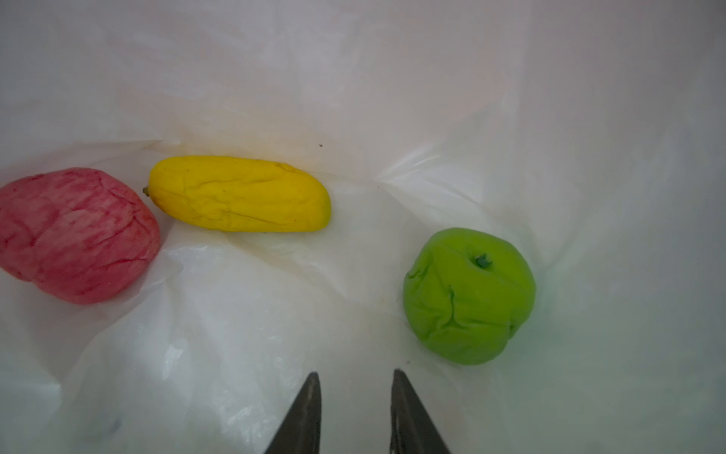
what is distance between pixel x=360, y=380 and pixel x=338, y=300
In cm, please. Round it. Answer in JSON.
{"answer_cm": 5}
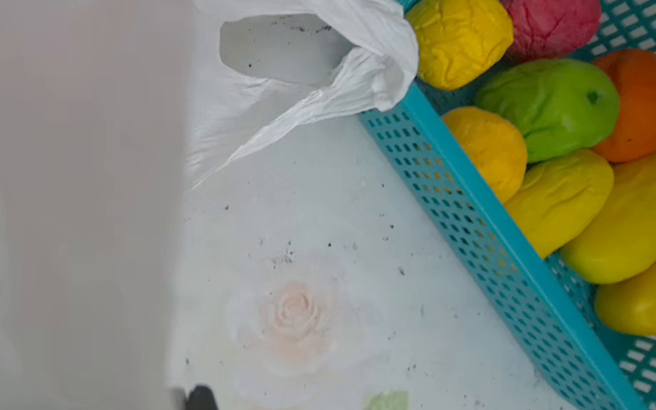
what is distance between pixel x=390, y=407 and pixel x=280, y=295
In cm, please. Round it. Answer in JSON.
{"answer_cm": 11}
